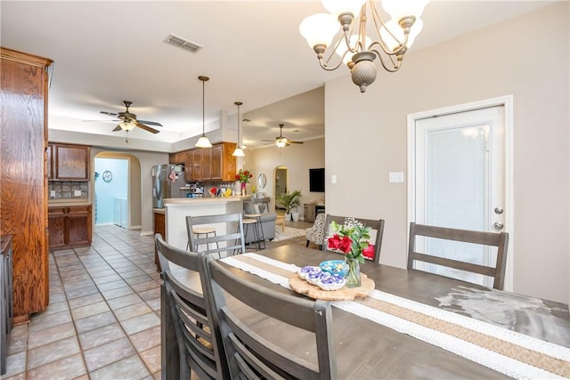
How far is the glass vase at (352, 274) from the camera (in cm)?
128.9
